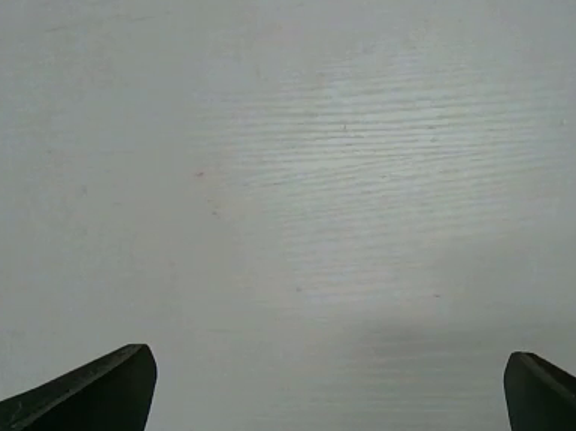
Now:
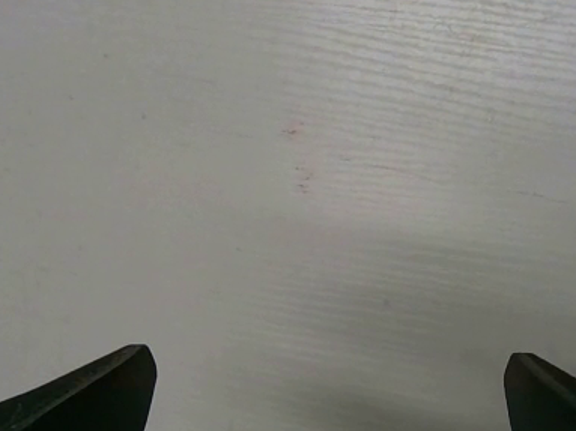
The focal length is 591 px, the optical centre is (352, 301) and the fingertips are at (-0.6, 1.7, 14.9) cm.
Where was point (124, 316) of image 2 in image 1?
[75, 331]
